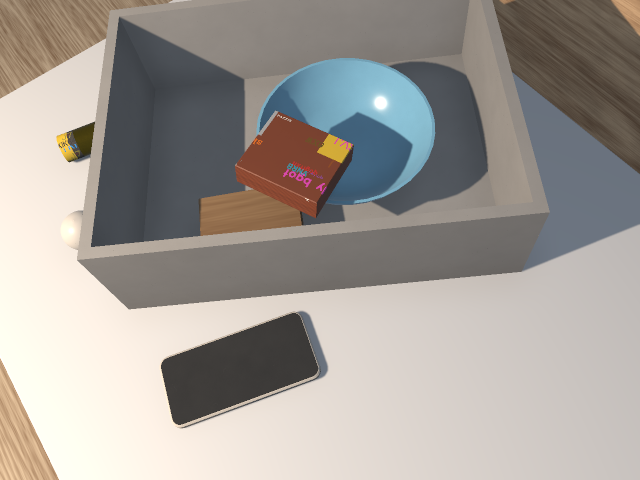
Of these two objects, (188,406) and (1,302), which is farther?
(1,302)

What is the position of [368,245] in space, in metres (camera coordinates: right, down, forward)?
(0.042, 0.005, 0.538)

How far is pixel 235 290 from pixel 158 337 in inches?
3.64

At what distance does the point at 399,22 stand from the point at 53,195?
1.449 ft

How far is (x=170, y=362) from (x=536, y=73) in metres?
0.73

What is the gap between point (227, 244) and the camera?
1.706ft

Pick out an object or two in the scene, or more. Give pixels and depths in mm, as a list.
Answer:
- phone (238,369): 585 mm
- bowl (361,119): 681 mm

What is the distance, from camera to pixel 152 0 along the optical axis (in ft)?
5.95

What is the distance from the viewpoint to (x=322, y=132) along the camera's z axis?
1.940ft

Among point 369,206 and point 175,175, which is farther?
point 175,175

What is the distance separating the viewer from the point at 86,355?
0.61 m

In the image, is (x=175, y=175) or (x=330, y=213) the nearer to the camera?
(x=330, y=213)

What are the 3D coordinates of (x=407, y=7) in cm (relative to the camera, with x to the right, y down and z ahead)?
(9.6, -25.5, 67.3)

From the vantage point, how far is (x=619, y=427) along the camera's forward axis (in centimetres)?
53.7

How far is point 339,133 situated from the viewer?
675 mm

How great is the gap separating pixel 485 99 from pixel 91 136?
440 millimetres

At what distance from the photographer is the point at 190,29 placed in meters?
0.68

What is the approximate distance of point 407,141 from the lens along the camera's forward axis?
64.9cm
